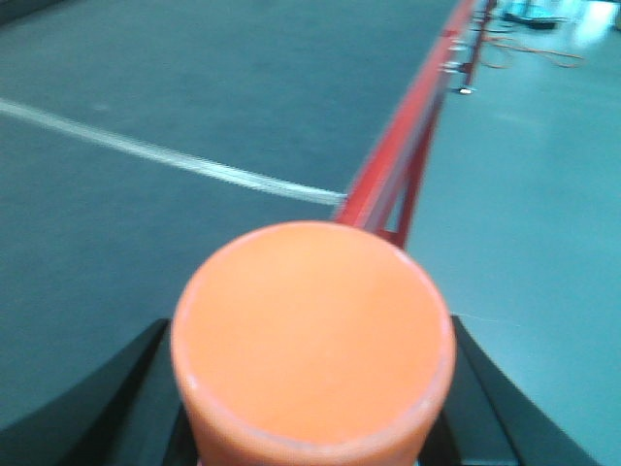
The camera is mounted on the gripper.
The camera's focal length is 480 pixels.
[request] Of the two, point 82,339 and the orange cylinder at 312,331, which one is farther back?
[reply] Point 82,339
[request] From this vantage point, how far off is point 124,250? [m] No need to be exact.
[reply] 0.51 m
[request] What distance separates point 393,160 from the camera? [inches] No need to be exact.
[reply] 23 in
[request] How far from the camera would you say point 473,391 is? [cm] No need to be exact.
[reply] 9 cm
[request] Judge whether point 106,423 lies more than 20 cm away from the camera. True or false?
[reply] False
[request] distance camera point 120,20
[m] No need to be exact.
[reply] 1.11 m
